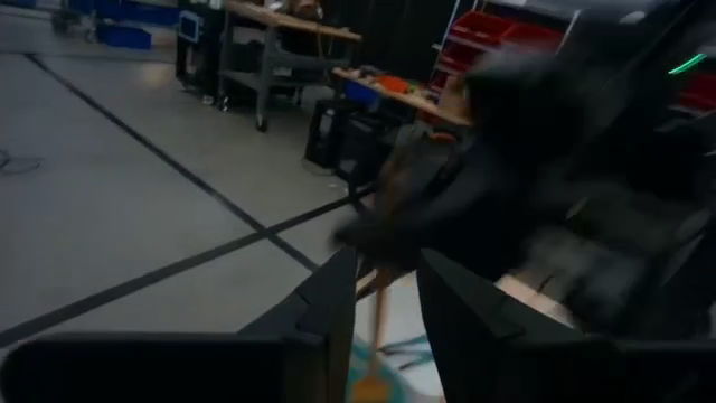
point (28, 67) z distance from camera: 3.35 m.
sensor-to-point (125, 115) distance: 2.96 m.
point (67, 46) or point (22, 287) farther away: Point (67, 46).
point (425, 96) distance from viewpoint: 2.86 m.
